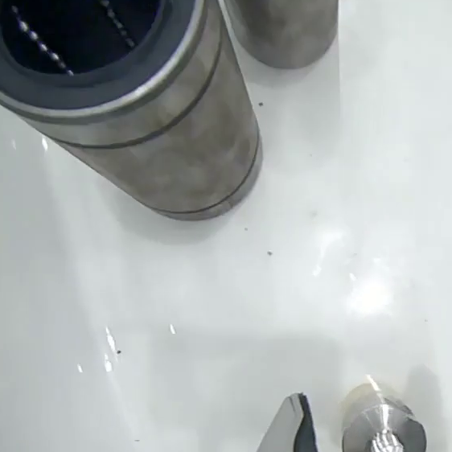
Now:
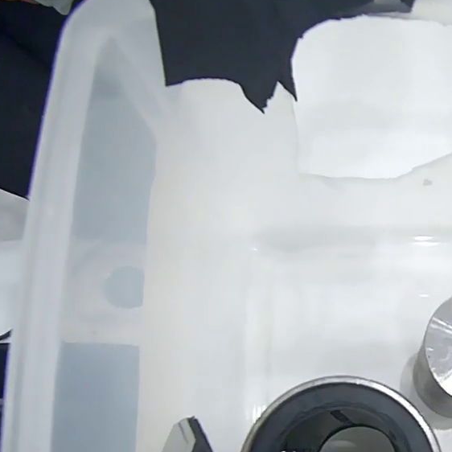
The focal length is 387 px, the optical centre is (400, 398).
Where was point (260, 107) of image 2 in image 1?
out of view
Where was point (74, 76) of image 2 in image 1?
out of view
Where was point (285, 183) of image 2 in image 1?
out of view
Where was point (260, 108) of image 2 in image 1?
out of view
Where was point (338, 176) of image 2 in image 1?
out of view
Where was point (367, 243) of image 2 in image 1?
out of view
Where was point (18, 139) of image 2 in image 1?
out of view
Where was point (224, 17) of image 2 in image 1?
out of view
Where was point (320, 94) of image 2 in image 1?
out of view
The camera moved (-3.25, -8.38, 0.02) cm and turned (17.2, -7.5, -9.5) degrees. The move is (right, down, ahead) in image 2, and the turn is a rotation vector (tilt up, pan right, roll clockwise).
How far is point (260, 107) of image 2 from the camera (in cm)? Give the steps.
In image 1: out of view, so can't triangulate
Estimated depth ≈ 10.9 cm
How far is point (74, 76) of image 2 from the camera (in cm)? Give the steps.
In image 1: out of view, so can't triangulate
Estimated depth ≈ 7.8 cm
